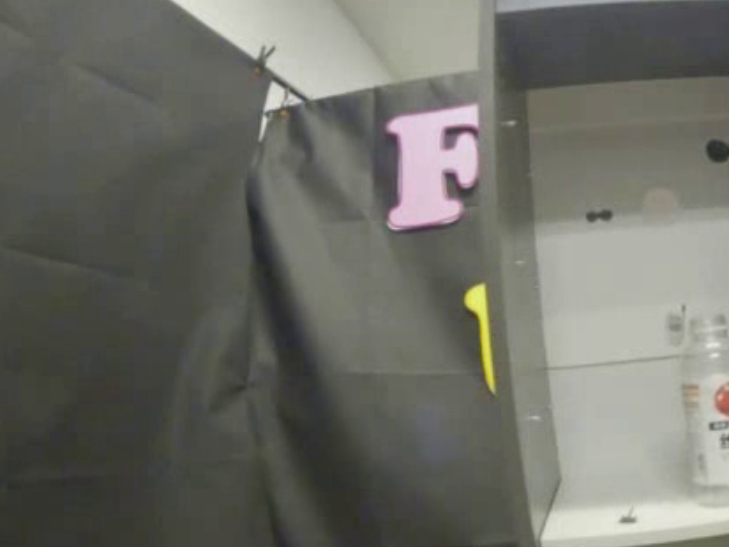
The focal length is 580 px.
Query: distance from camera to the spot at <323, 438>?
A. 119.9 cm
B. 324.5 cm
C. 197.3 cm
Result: A
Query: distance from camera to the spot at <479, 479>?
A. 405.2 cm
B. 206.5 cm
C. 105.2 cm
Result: C
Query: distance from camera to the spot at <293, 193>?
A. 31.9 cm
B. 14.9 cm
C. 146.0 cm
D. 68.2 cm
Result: C
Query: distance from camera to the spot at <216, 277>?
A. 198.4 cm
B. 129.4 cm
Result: B
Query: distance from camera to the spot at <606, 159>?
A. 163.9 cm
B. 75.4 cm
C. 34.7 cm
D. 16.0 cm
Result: B
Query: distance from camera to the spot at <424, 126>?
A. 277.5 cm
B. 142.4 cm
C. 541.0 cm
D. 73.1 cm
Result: B
